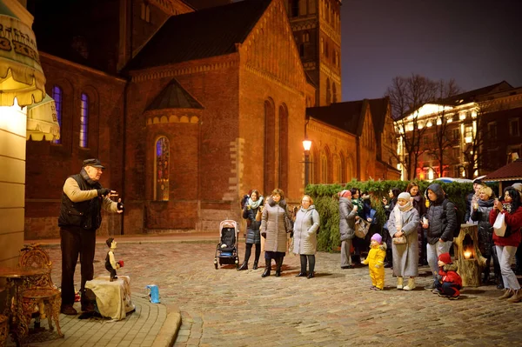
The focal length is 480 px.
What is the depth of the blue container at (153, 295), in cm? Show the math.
Edges: (151, 284), (154, 303)
True size ≈ 32.2 cm
Size in pixels = √((154 - 151)² + (303 - 284)²) = 19 px
Depth = focal length · true size / size in pixels = 480 · 32.2 / 19 = 813.5 cm
